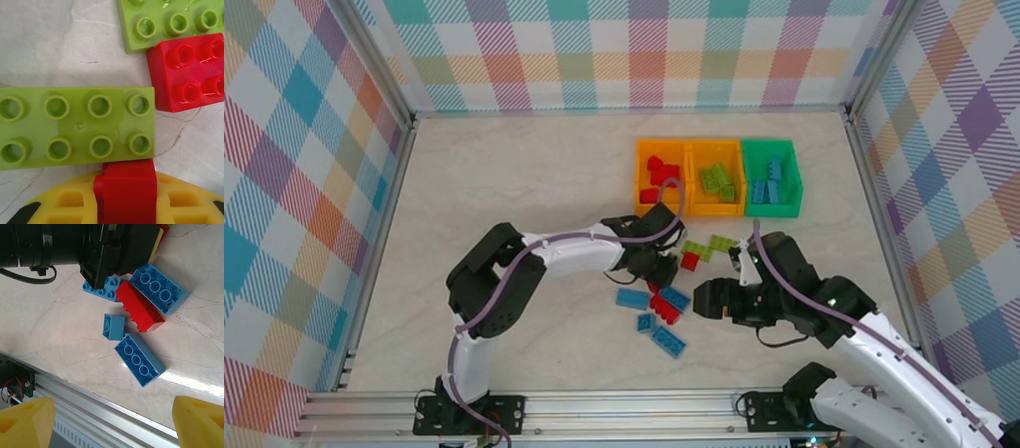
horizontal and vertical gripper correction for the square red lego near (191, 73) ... Right: 1.2 inches; up: 2.1 inches
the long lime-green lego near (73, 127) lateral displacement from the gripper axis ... Left: 0.8 inches
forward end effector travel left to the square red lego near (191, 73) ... 0.6 inches
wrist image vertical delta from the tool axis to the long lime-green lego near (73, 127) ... Up: 1.4 inches
